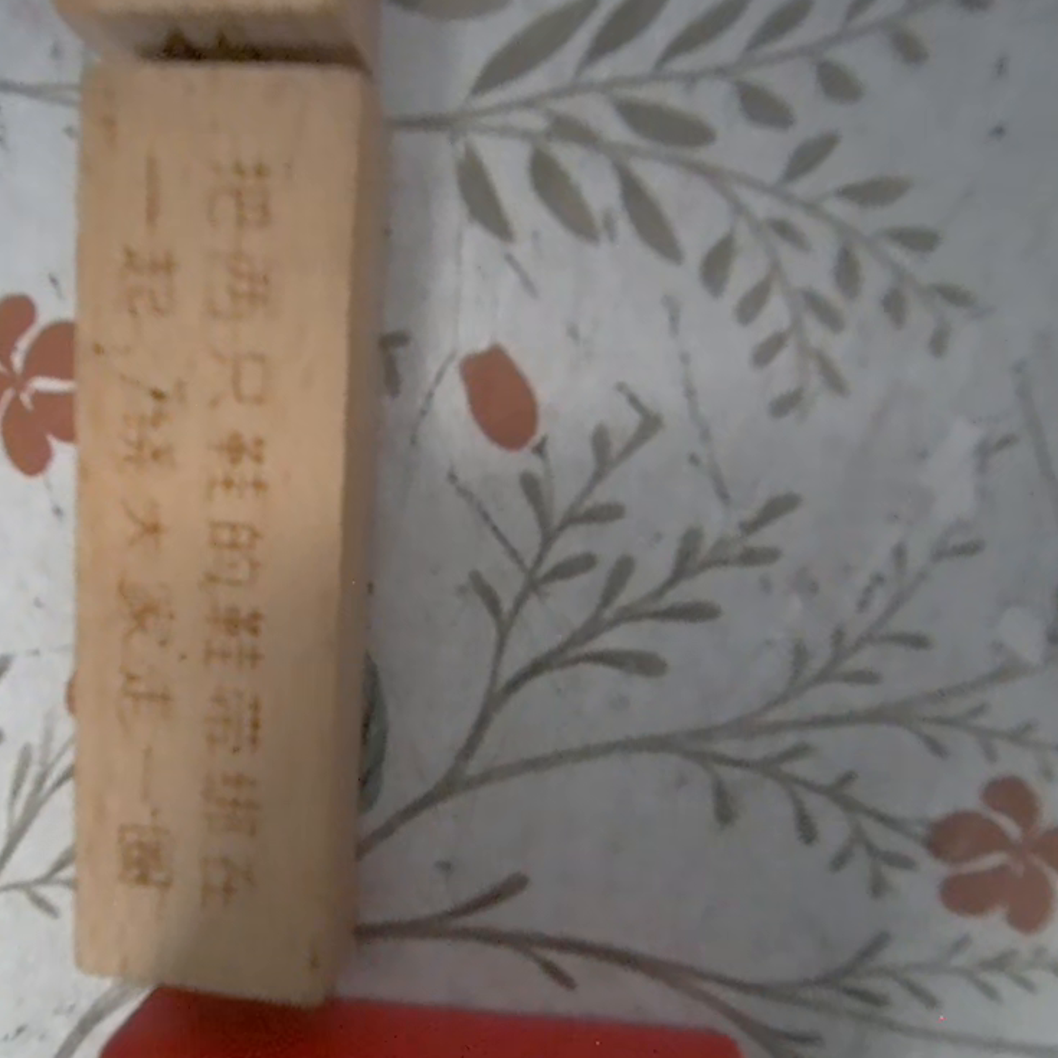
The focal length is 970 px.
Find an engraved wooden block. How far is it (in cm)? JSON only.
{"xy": [231, 157], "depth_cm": 8.0}
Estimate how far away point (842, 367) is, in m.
0.089
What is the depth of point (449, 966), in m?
0.100
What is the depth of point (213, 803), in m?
0.087
